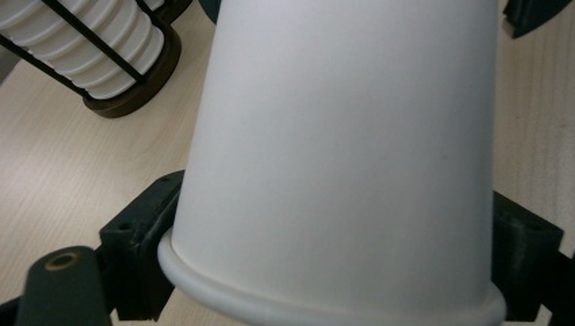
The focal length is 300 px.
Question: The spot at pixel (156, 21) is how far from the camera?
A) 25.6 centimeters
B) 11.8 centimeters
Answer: A)

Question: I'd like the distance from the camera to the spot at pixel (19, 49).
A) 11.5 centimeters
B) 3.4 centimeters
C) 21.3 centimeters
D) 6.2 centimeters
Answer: C)

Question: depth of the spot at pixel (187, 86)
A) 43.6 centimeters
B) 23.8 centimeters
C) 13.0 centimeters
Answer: B)

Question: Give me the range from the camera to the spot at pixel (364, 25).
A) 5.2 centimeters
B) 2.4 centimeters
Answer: A)

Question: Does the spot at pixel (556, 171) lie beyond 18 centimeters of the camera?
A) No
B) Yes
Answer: A)

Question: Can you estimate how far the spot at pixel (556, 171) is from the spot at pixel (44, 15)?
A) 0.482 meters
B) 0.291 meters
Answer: B)

